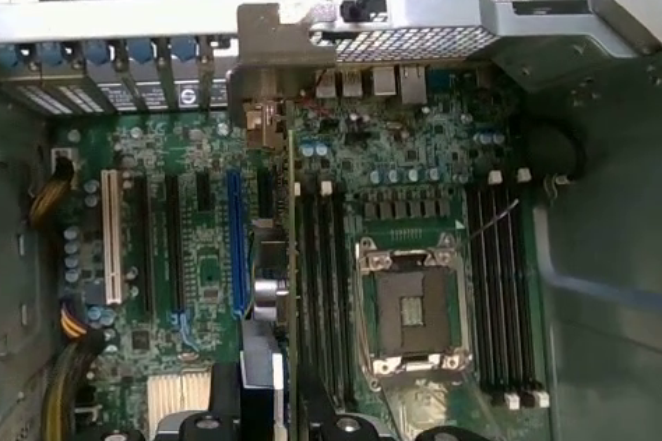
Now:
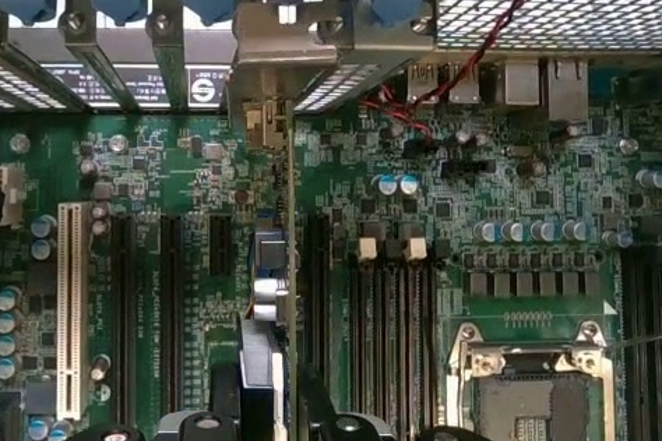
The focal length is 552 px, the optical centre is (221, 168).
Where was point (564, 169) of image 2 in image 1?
[425, 135]
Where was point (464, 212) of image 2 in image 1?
[361, 166]
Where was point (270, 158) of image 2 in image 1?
[233, 137]
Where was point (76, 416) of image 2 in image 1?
[118, 301]
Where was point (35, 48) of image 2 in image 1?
[98, 76]
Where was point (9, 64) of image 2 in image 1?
[85, 86]
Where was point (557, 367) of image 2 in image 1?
[426, 263]
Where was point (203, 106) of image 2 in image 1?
[188, 107]
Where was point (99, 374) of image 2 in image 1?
[131, 276]
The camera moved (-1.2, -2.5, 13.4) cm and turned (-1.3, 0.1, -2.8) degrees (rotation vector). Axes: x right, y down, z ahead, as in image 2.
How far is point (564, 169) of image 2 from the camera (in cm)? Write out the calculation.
Same point in image 1: (425, 135)
Lens distortion: small
With the camera's turn undone = (425, 135) rotated by (1.3, -0.1, 2.8) degrees = (426, 132)
Parallax in x = 426 - 564 = -138 px
Pixels from centre = 426 - 221 = 205 px
Depth = (focal length × move right - pixels from centre × move ahead) / parallax = (552 × (-1.2) - 205 × 13.4) / (-138) = (-662.4 - 2747) / (-138) = -3409.4 / (-138) = 24.7 cm
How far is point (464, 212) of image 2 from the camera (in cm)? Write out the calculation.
Same point in image 1: (361, 166)
Lens distortion: small
With the camera's turn undone = (361, 166) rotated by (1.3, -0.1, 2.8) degrees = (360, 160)
Parallax in x = 360 - 464 = -104 px
Pixels from centre = 360 - 221 = 139 px
Depth = (focal length × move right - pixels from centre × move ahead) / parallax = (552 × (-1.2) - 139 × 13.4) / (-104) = (-662.4 - 1862.6) / (-104) = -2525 / (-104) = 24.3 cm
